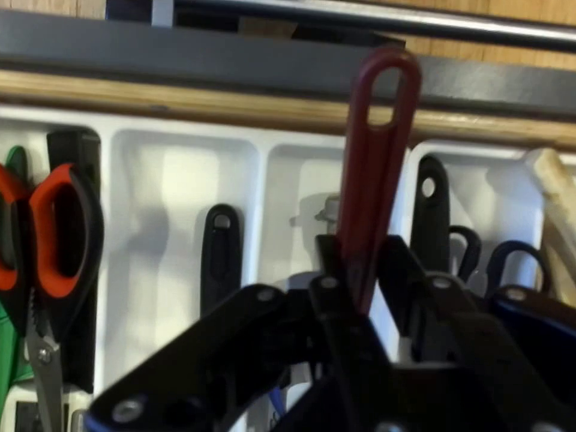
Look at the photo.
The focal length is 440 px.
farthest of the spot at (x=50, y=236) and the spot at (x=246, y=89): the spot at (x=50, y=236)
depth at the spot at (x=96, y=255): 250 millimeters
the spot at (x=479, y=87) camera distance: 212 millimeters
the spot at (x=367, y=232) distance from lens: 155 millimeters
